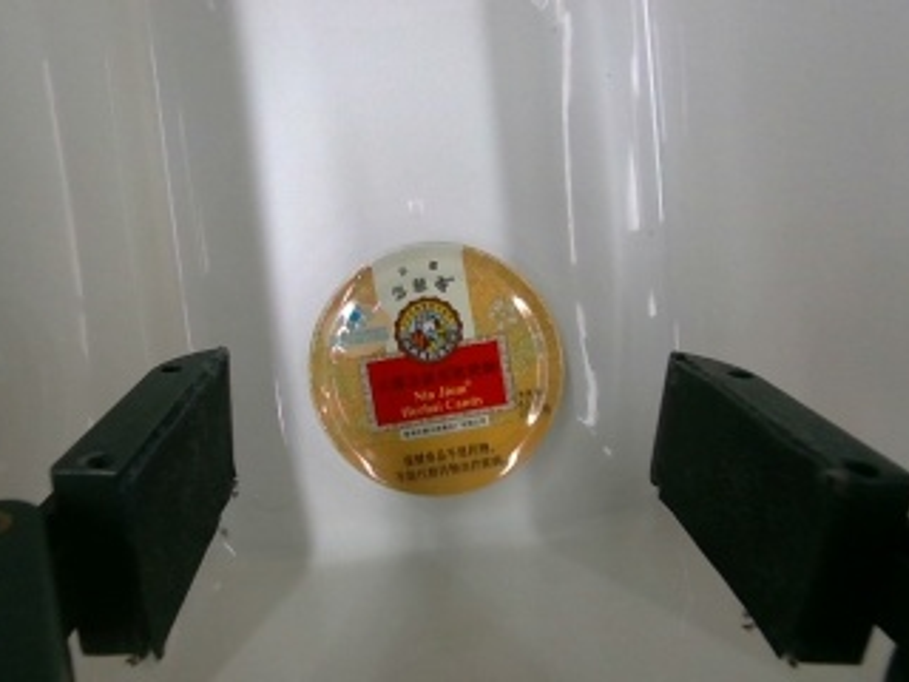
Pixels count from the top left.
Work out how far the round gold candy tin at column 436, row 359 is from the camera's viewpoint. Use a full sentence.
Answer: From the lens, the round gold candy tin at column 436, row 359 is about 17 cm away.
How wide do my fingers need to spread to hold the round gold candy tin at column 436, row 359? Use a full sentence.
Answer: The physical width of the round gold candy tin at column 436, row 359 comes out to 7 cm.
